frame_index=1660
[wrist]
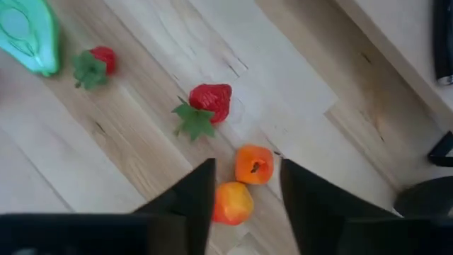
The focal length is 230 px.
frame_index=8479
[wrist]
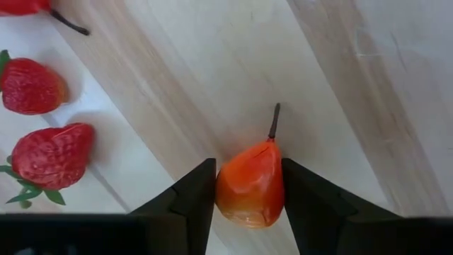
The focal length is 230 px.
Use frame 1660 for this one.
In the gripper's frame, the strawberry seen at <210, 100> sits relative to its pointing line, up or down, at 1.8 centimetres up.
